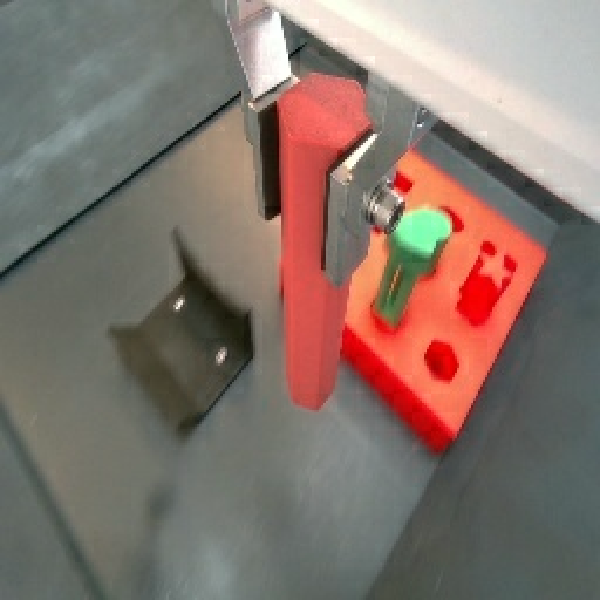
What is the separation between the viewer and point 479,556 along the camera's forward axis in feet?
0.959

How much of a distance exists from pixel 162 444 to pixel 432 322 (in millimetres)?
303

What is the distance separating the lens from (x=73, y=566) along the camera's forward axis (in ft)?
1.059

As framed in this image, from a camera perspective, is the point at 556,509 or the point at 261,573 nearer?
the point at 556,509

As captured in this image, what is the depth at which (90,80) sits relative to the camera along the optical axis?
501 mm

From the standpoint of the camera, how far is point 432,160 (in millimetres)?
571

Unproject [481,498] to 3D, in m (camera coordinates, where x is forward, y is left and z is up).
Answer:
(0.323, -0.168, -0.133)

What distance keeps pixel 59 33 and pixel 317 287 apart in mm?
526

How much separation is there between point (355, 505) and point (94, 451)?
271 millimetres

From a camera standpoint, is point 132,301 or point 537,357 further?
point 132,301

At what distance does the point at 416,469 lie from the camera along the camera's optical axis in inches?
14.91

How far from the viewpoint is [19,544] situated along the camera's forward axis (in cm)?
31.2

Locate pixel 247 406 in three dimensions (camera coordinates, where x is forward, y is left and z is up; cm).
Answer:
(40.2, 5.0, -8.8)

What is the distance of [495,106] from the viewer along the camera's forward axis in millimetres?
63

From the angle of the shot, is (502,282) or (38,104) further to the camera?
(38,104)

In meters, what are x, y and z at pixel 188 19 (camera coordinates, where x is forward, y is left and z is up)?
(0.570, 0.164, 0.330)

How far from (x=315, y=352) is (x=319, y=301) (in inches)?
1.25

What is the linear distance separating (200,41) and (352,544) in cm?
57.8

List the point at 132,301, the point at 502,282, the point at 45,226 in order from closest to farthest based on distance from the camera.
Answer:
1. the point at 502,282
2. the point at 132,301
3. the point at 45,226

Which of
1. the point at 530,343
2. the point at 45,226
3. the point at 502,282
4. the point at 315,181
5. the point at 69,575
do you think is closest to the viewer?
the point at 315,181

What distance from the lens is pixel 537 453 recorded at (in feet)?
1.049

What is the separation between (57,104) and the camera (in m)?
0.483

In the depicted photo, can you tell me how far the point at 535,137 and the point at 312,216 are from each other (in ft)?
0.256
